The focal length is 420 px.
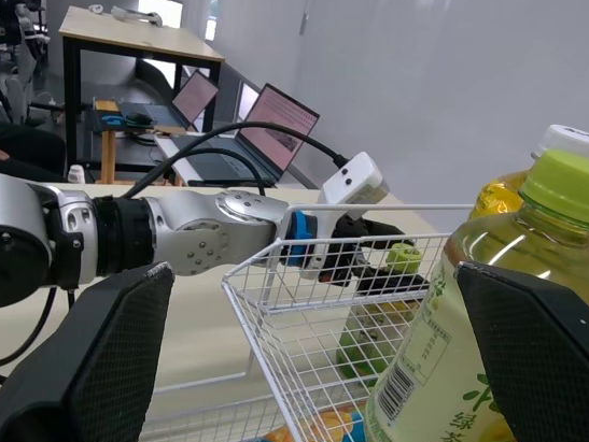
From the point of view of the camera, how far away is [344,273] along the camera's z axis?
0.371 m

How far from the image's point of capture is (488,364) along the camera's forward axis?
0.090 meters

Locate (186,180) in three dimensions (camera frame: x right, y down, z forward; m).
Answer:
(-0.259, -0.098, 1.010)

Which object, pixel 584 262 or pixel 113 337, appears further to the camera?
pixel 584 262

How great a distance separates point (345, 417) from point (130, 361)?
233 mm

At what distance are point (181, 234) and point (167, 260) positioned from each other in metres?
0.022

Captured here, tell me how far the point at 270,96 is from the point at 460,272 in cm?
121.2

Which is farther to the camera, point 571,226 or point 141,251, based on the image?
point 141,251

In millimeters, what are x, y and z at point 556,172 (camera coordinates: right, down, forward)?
(82, -15, 133)

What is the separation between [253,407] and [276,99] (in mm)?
1002

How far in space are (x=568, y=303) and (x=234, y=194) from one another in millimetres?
303

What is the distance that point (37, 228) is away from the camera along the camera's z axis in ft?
0.785

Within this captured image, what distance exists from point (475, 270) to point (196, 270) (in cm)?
26.4

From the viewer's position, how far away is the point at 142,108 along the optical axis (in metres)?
1.594

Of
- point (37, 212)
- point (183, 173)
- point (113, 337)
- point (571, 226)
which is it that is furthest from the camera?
point (183, 173)

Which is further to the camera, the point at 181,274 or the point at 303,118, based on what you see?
the point at 303,118

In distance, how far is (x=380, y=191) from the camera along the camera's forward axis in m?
0.332

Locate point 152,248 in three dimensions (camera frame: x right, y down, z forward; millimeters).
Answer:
(-102, 20, 299)

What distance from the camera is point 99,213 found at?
11.15 inches

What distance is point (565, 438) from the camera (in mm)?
66

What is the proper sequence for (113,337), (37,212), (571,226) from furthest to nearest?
(37,212) → (571,226) → (113,337)

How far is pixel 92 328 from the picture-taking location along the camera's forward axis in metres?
0.065

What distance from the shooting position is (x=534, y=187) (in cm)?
13.9
